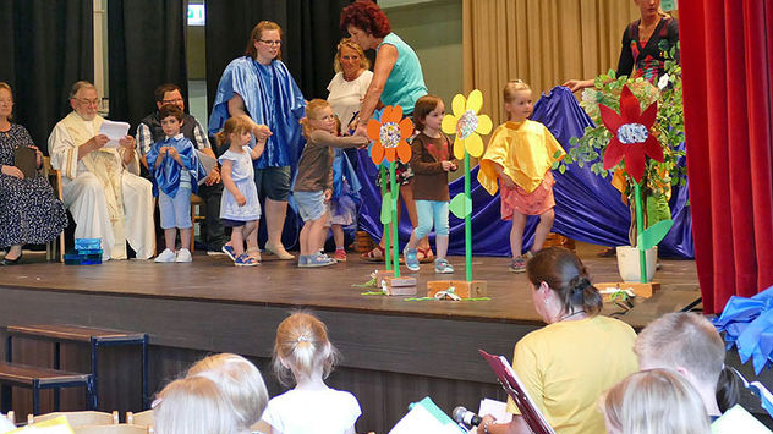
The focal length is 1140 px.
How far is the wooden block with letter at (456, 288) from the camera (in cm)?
475.4
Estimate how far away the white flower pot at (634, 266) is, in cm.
464.8
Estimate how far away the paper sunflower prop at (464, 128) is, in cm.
491.8
